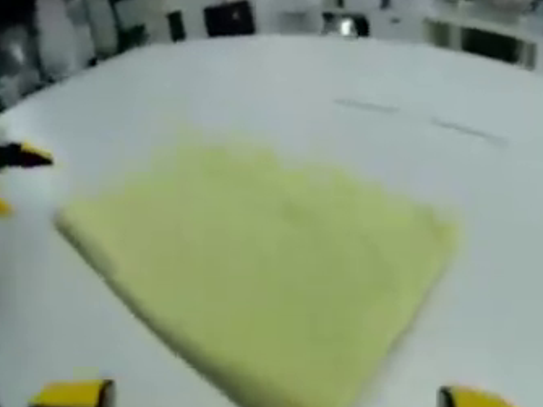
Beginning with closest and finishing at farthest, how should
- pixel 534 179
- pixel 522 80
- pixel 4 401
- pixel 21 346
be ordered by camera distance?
pixel 4 401 → pixel 21 346 → pixel 534 179 → pixel 522 80

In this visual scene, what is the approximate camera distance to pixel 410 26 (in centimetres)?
197.0

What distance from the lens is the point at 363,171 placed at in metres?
0.35

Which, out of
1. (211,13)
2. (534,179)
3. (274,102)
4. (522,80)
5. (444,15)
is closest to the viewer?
(534,179)

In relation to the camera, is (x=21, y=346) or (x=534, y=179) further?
(x=534, y=179)

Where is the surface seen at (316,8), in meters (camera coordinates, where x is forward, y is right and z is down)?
(2.360, 0.355, -1.543)

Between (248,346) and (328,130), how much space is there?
318 mm

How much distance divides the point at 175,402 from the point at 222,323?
0.06 metres

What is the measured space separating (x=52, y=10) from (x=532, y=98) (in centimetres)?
653.0

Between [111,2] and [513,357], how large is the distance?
6.91 m

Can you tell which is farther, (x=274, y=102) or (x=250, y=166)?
(x=274, y=102)

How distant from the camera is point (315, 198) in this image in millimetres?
311

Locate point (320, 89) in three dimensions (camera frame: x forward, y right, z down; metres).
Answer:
(0.588, 0.087, -0.206)

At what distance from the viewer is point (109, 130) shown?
0.58 m

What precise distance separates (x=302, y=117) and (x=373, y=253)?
0.959 feet

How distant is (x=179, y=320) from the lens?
220 millimetres

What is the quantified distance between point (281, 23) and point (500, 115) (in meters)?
2.70

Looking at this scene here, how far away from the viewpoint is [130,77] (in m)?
1.00

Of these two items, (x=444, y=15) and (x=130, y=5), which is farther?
(x=130, y=5)

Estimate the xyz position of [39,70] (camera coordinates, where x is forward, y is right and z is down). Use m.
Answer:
(4.484, -3.890, -2.348)

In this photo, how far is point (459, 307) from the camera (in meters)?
0.20

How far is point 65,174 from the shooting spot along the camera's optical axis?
0.46 m

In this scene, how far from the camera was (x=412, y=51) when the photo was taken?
33.41 inches
